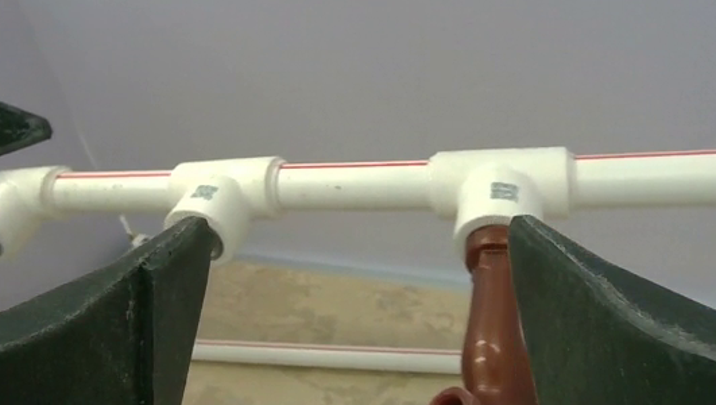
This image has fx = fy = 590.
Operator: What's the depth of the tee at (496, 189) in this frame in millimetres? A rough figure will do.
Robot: 252mm.
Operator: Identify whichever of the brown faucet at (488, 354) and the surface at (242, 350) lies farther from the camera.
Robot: The surface at (242, 350).
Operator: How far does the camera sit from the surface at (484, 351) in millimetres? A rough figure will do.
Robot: 206mm.
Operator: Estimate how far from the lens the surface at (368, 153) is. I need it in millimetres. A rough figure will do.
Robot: 734mm.
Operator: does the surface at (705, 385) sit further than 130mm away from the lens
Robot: No.
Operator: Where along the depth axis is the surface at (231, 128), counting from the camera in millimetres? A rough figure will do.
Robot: 803mm.
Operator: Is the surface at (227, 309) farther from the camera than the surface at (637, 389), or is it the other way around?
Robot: The surface at (227, 309).
